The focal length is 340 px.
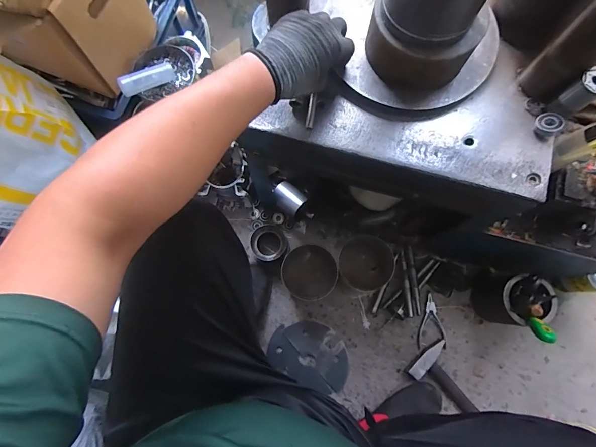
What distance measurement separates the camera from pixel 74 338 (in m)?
0.237

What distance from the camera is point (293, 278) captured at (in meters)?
0.903

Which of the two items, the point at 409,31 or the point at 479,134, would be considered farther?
the point at 479,134

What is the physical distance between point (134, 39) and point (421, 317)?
0.890 meters

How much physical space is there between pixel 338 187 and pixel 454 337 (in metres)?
0.477

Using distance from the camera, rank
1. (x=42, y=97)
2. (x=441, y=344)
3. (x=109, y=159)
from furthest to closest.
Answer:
(x=441, y=344) → (x=42, y=97) → (x=109, y=159)

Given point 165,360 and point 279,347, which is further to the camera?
point 279,347

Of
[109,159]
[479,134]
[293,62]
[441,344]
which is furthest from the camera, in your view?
[441,344]

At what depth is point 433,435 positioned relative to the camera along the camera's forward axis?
474mm

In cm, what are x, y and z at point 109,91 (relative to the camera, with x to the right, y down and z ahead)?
(-36.7, -25.7, 66.6)

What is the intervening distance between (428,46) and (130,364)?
554 mm

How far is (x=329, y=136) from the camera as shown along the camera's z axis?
0.502m

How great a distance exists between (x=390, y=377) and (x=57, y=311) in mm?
782

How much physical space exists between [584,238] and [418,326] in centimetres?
40.4

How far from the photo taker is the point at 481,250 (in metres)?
0.907

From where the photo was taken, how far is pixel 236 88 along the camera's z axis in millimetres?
355

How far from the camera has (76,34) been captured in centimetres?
54.6

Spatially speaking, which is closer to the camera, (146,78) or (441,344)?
(146,78)

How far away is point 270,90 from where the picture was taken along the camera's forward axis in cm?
39.6

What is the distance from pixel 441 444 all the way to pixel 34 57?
848 mm

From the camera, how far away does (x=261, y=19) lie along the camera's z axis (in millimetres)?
547

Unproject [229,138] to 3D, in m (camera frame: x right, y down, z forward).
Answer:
(-0.076, -0.094, 0.376)

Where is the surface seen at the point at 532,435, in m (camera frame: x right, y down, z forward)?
(0.299, 0.270, 0.435)
